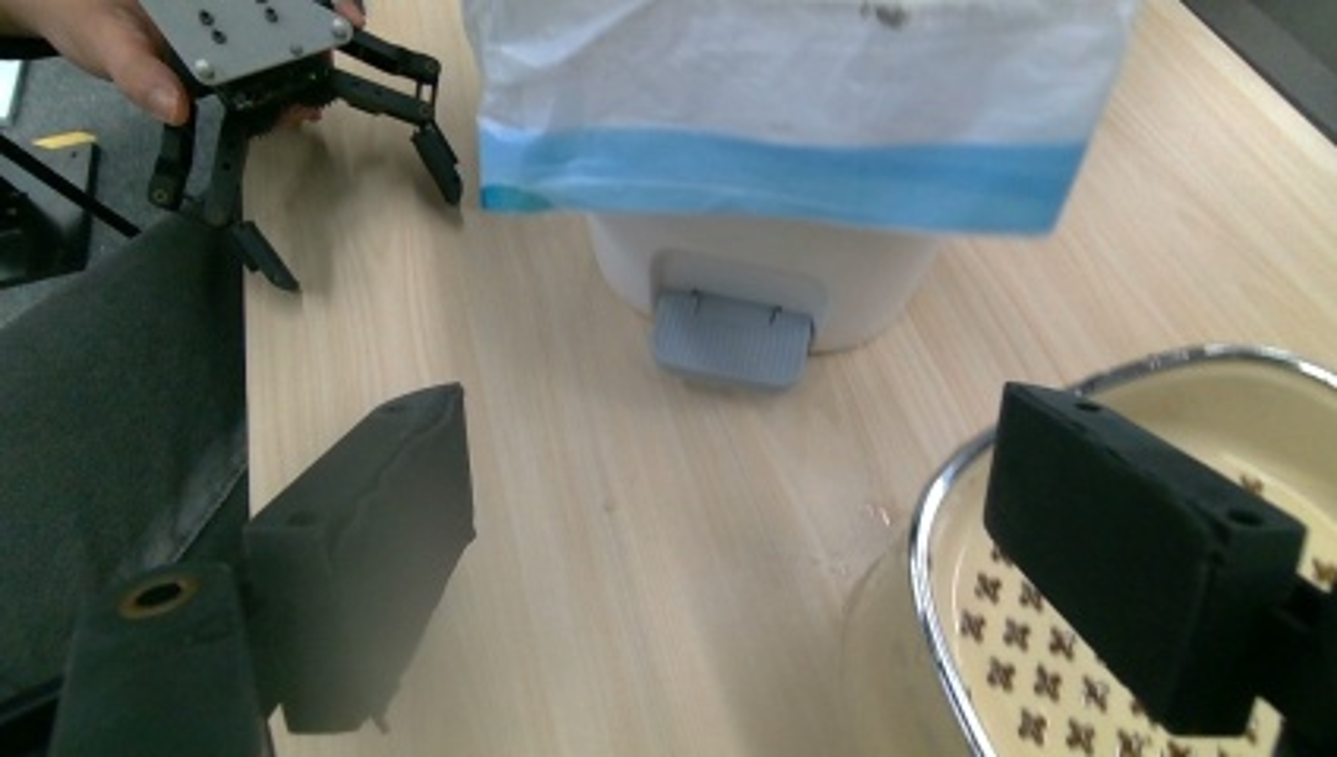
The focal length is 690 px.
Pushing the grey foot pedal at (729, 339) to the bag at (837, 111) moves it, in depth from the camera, closer
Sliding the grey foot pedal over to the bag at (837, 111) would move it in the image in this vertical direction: up.
